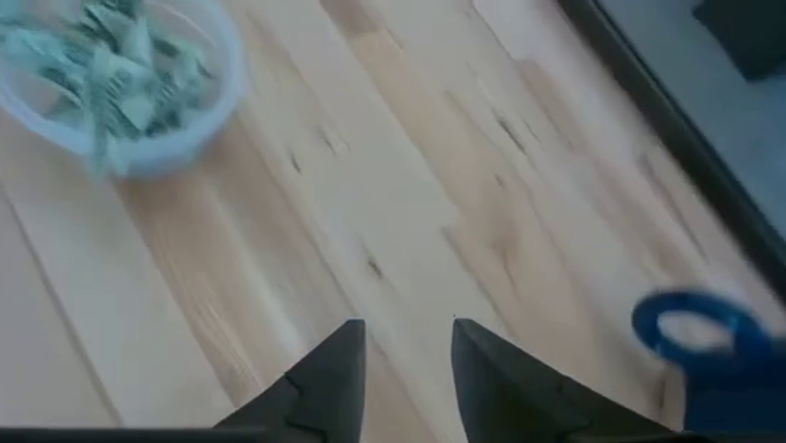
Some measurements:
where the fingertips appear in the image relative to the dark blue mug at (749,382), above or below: Above.
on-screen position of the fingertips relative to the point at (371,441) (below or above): Above.
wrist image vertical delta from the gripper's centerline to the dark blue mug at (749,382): 3.7 inches down.
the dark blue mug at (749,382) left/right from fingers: 7.7 inches right.
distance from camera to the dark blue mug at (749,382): 9.6 inches.
